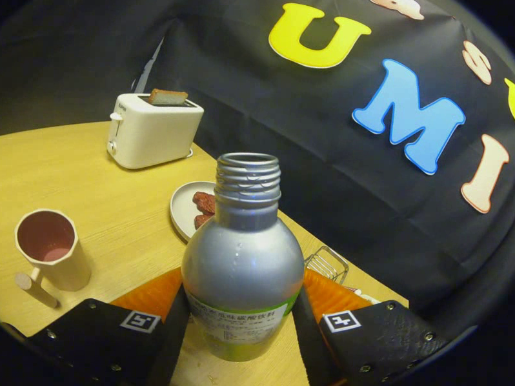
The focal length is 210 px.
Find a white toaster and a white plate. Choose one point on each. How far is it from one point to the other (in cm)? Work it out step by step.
White toaster: pixel (151, 130), depth ≈ 42.9 cm
White plate: pixel (185, 205), depth ≈ 43.2 cm
Difference in the image plane ≈ 20.8 cm
Depth difference = 43.2 - 42.9 = 0.3 cm
Straight-line distance = √(difference in the image plane² + depth difference²) = √(20.8² + 0.3²) = 20.8 cm
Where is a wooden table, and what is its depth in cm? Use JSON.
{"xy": [84, 168], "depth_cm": 40.0}
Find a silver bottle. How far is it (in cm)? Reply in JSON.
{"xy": [243, 260], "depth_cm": 8.6}
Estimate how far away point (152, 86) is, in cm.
79.8
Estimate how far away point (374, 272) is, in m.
0.583
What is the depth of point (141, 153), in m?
0.450
